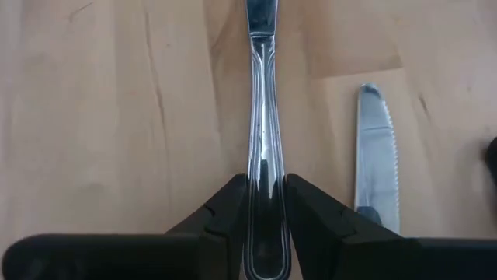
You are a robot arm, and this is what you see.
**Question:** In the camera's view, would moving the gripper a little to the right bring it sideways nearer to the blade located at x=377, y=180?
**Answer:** Yes

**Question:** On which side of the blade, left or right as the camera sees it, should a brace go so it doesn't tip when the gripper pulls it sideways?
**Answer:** Left

